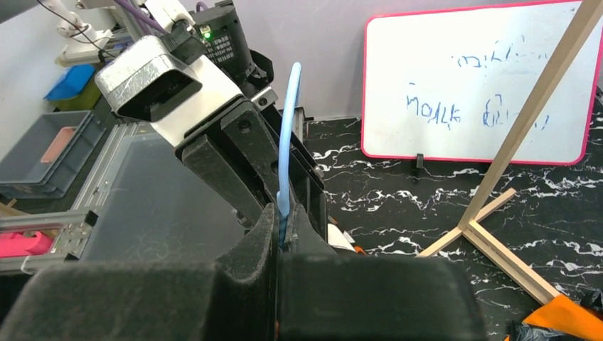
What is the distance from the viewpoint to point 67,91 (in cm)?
219.3

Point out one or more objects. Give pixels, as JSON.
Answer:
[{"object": "hanger", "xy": [287, 143]}]

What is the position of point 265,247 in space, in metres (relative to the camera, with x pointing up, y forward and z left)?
(-0.021, 0.088, 0.010)

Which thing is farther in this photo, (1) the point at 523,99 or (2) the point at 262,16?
(2) the point at 262,16

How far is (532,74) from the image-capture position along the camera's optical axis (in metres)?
0.578

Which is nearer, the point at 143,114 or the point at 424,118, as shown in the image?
the point at 143,114

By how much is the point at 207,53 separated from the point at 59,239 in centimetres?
73.2

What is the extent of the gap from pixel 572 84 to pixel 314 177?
60.8 cm

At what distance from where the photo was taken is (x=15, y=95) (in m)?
2.019

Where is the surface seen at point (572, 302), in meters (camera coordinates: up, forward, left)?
(-0.187, 0.442, -0.392)

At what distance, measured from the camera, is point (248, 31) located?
0.689 meters

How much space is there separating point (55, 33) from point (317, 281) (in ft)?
10.252

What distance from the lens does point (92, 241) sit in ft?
2.300

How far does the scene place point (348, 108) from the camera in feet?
2.704

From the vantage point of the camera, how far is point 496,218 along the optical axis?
587 millimetres

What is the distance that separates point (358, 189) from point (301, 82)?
311 millimetres

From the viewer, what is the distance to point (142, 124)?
3.074 ft

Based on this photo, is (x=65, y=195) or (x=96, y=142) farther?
(x=96, y=142)
